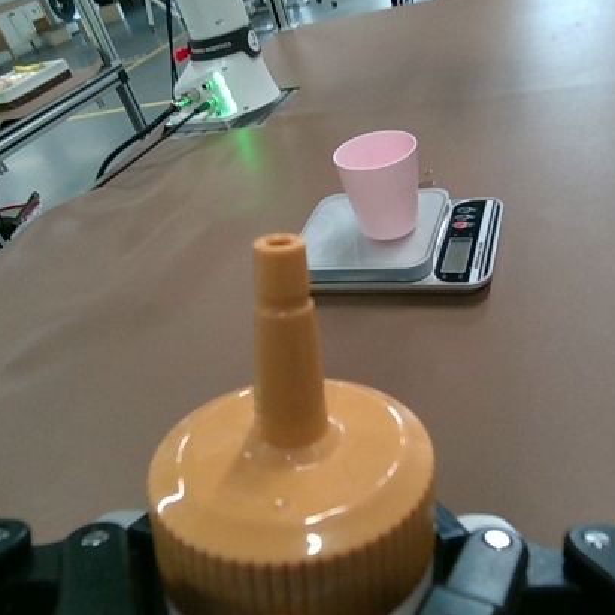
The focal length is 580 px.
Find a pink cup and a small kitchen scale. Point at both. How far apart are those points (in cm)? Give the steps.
Pink cup: pixel (376, 193), depth ≈ 50.6 cm
Small kitchen scale: pixel (447, 254), depth ≈ 53.7 cm
Offset across the image ≈ 8.5 cm
Depth offset = 53.7 − 50.6 = 3.1 cm
Straight-line distance = √(offset across the image² + depth offset²) = √(8.5² + 3.1²) = 9.0 cm
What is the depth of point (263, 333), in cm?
9.8
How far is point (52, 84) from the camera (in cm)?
181.9
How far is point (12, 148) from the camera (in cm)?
153.4
